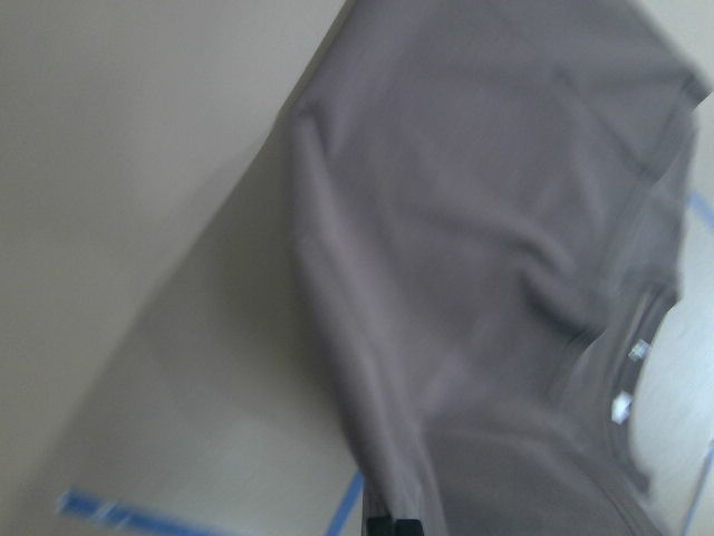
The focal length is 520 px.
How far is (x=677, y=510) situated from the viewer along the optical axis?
503mm

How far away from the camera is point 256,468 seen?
30.4 centimetres

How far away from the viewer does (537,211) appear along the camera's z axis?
15.29 inches

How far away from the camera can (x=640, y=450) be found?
0.47 meters

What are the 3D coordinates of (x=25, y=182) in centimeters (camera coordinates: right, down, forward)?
(-15.7, -4.2, 24.4)

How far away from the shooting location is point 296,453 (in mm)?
315

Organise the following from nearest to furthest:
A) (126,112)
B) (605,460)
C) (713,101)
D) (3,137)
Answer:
1. (3,137)
2. (126,112)
3. (605,460)
4. (713,101)

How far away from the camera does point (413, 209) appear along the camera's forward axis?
340 millimetres

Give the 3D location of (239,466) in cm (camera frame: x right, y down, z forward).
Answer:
(-6.8, 11.3, 30.0)

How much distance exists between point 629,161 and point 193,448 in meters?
0.40

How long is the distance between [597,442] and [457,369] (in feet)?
0.53

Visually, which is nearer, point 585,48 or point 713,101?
point 585,48

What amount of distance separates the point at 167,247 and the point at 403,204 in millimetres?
147

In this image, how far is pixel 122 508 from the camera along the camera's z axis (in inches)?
10.70

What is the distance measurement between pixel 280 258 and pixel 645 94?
35.3 centimetres

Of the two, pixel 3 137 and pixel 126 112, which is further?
pixel 126 112

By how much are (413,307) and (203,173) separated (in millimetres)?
157

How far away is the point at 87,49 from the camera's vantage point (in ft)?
0.83

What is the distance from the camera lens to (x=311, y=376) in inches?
12.45

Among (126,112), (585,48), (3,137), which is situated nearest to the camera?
(3,137)

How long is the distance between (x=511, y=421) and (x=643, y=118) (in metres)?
0.28

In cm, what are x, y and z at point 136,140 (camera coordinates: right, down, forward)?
(-11.3, -6.7, 26.5)

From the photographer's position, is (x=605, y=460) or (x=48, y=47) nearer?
(x=48, y=47)
